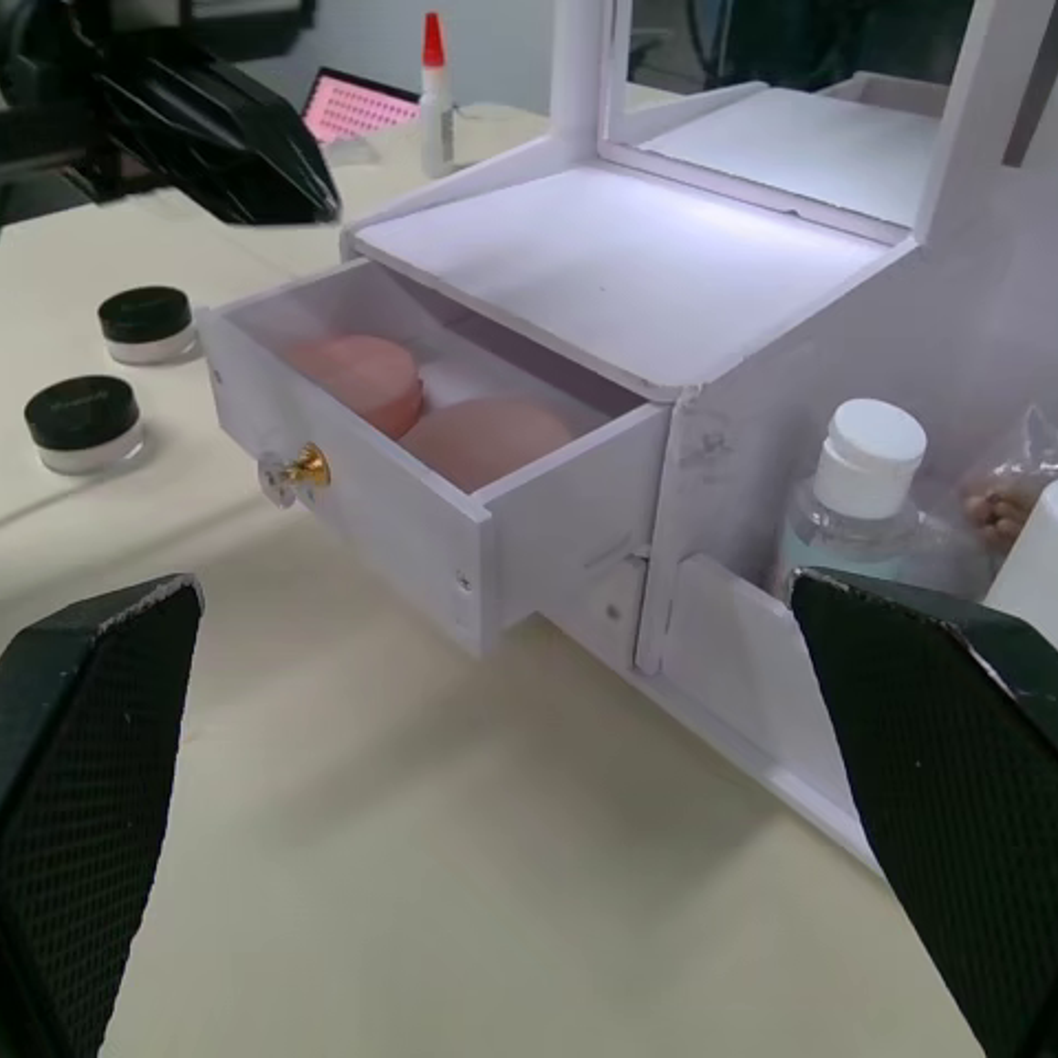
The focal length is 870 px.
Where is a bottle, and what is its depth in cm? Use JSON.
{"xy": [854, 519], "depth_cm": 22.5}
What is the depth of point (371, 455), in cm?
22.8
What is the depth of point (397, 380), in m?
0.29
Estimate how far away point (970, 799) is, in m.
0.07
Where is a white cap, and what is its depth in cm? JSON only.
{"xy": [873, 450], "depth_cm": 21.6}
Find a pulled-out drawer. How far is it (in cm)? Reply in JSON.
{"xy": [492, 556], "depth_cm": 20.7}
